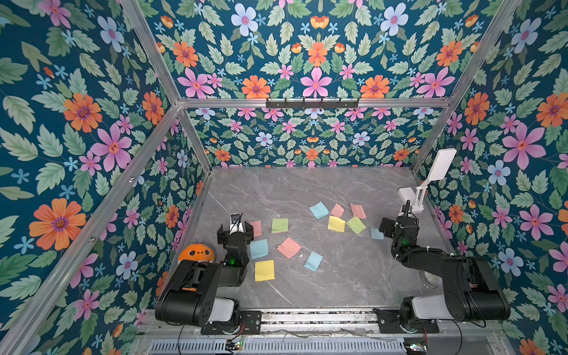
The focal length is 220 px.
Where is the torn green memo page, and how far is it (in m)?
(355, 223), 1.006 m
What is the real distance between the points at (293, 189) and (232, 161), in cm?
39.6
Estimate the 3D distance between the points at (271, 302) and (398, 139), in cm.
96.6
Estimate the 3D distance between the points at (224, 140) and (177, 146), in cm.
22.5
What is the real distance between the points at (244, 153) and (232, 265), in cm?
64.8
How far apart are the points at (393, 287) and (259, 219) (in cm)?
62.8
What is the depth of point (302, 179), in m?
1.184
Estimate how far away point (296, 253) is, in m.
0.909
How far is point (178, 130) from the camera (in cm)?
99.9
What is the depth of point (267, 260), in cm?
89.9
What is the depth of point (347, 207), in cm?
105.9
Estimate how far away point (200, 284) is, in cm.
46.0
